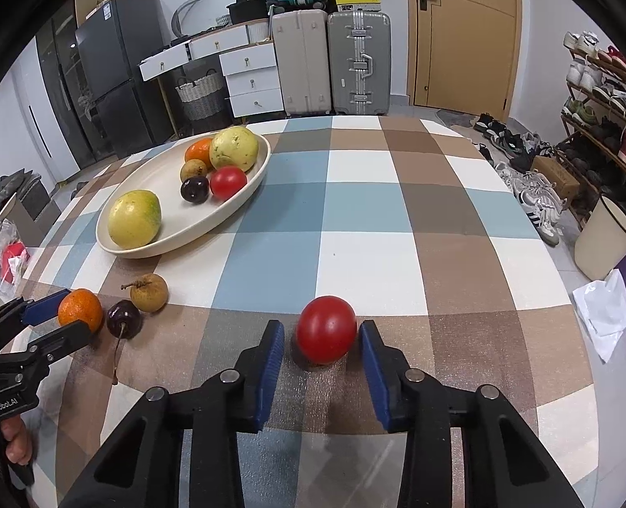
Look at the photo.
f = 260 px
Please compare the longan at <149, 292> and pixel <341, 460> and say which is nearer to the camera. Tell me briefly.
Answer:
Closer: pixel <341, 460>
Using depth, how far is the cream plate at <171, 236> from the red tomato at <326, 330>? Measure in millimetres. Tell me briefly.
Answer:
The distance is about 135 mm.
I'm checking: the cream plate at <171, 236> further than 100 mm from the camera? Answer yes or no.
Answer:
Yes
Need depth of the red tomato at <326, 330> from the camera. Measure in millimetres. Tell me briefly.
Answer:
Its depth is about 120 mm.
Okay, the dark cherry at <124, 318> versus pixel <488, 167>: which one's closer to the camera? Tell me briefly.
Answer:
The dark cherry at <124, 318> is nearer.
